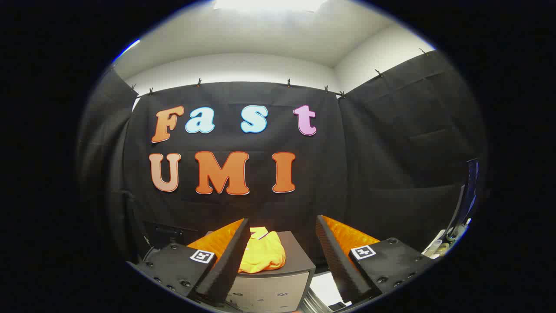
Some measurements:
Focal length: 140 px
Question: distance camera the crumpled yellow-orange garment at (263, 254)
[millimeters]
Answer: Close to 398 mm.

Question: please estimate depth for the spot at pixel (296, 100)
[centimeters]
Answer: Around 123.0 cm.

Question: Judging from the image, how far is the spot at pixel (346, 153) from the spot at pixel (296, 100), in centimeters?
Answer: Roughly 74.9 cm.

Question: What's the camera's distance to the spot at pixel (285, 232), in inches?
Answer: Looks like 24.3 in.

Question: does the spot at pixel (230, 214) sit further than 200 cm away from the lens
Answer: No

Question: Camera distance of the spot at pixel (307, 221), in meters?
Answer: Maybe 1.066 m.

